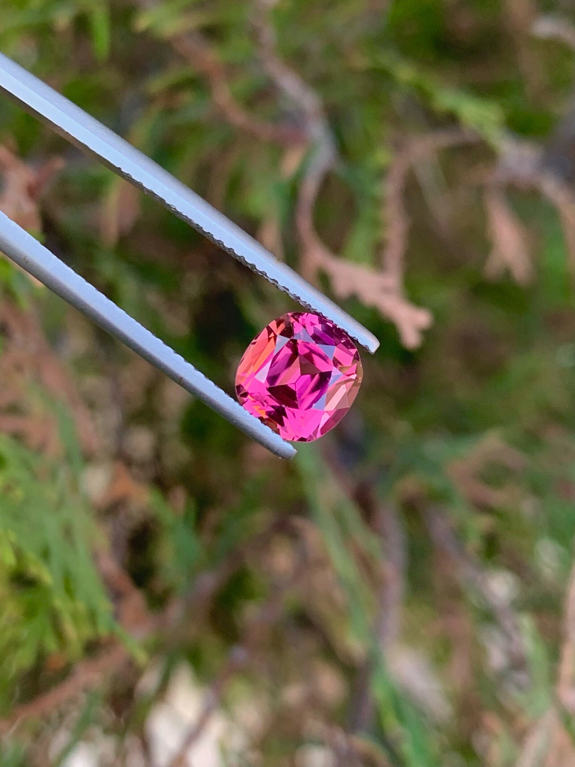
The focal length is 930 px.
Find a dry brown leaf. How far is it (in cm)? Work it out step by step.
Location: (506, 240)
Edge pixels: (493, 187), (520, 284)
Span in the image = sqrt((520 - 493)^2 + (284 - 187)^2) = 101 px
True span ≈ 1.5 cm
Distance from the camera = focal length * true span / span in the image = 930 * 1.5 / 101 = 13.8 cm
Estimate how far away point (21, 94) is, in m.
0.09
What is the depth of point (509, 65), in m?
0.17
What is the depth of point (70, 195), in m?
0.15
